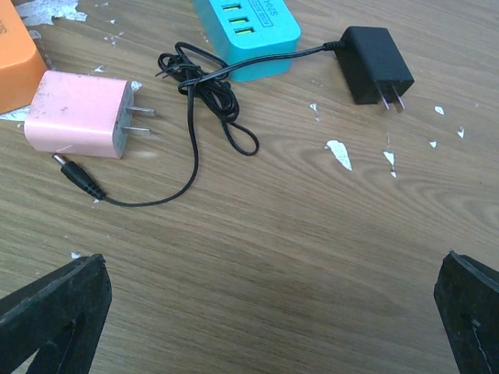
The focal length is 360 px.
> With only leftward moves allowed in the camera's view, which of the teal power strip or the pink block at column 81, row 115 should be moved to close the gap between them?
The teal power strip.
> Which gripper side, left or right, should face the black plug for a sideways push, as the camera sees it?
Right.
> If a spotlight sweeping sideways lit the teal power strip first and then the pink block at column 81, row 115, which way was it moving, right or left?
Left.
> If the photo were rotated 90 degrees clockwise, which would be further right: the black plug or the teal power strip?
The teal power strip.
> To slide the black plug toward the centre of the photo, which side of it should I push, right or left?
Right.
